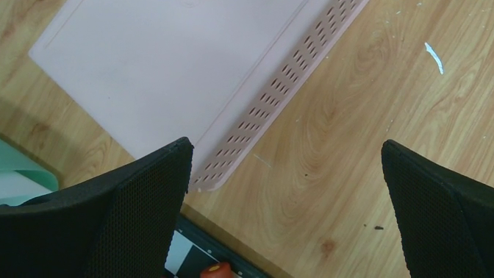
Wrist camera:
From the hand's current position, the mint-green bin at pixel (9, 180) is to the left.
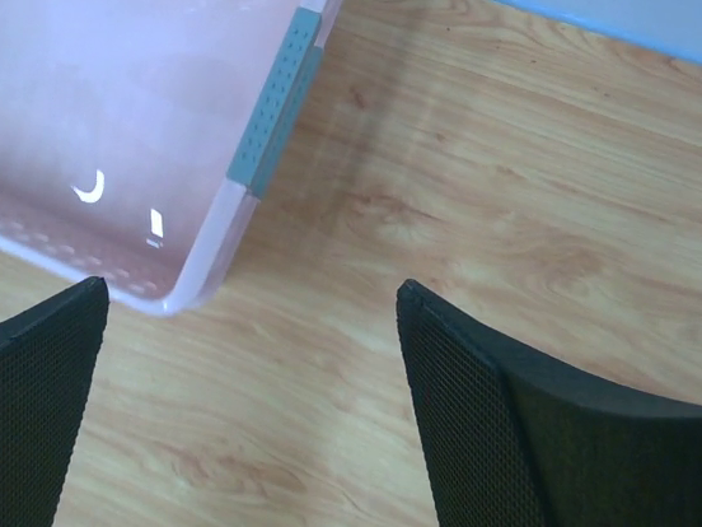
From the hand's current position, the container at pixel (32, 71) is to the left.
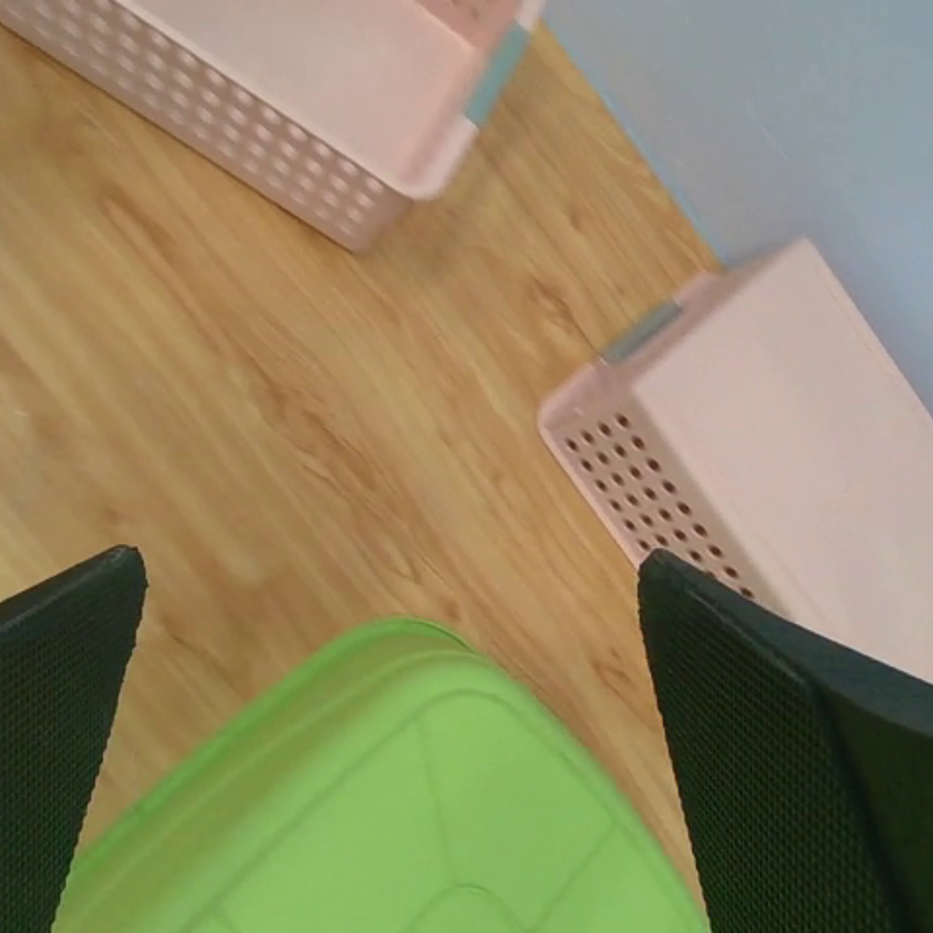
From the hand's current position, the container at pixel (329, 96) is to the left.
